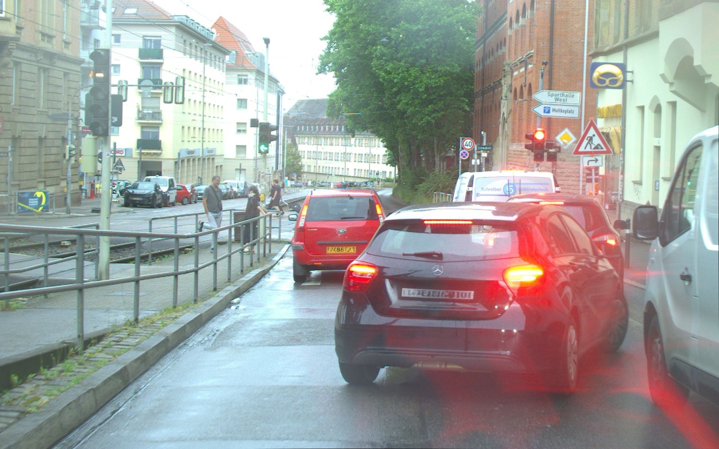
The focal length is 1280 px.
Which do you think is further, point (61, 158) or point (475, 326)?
point (61, 158)

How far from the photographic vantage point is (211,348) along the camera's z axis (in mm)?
12290

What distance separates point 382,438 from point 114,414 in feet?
6.24

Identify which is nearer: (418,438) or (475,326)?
(418,438)

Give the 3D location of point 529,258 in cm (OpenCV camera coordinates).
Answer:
(121, 27, 898)

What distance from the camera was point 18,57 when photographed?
181 feet

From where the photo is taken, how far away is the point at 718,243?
733 cm

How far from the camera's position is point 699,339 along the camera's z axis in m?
7.75

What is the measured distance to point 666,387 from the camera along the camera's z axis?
910cm

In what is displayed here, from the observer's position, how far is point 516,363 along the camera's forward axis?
8.92m

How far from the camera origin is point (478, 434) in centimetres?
876

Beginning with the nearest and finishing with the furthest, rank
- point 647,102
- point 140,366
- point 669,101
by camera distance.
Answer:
1. point 140,366
2. point 669,101
3. point 647,102

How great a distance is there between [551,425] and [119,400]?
10.0 feet

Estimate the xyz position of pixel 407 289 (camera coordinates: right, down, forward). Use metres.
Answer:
(0.35, 0.48, 8.93)

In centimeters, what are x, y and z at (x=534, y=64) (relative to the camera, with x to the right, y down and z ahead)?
(896, -779, 6470)

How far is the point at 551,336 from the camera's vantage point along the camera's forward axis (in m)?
8.87

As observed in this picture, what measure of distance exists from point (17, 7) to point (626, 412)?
164 ft

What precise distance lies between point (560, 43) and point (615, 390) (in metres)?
50.9

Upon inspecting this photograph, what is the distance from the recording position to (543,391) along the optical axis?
8.99 meters

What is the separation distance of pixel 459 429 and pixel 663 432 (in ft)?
4.55

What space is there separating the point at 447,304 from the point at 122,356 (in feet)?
9.20

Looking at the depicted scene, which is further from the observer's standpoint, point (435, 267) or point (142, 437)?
point (435, 267)

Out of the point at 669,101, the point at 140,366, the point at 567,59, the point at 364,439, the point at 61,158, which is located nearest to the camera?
the point at 364,439
